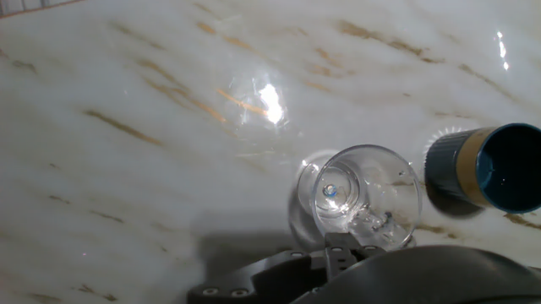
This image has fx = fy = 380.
How far from the camera would you say the navy mug near (495, 165) is?

44.2 centimeters

Estimate depth: the point at (361, 218).

44.2 centimeters

At what distance from the camera does the point at (522, 141) appear?

37.6 centimeters

Tell me the distance from the camera to the point at (30, 241).

41.0 centimeters

Range to the point at (103, 92)?

41.7 centimeters

From where this photo was taken, how far away is the point at (407, 67)?

44.8 centimeters

Taking depth into account, what's the distance between the navy mug near (495, 165) and the point at (522, 141)?

7.1 centimeters

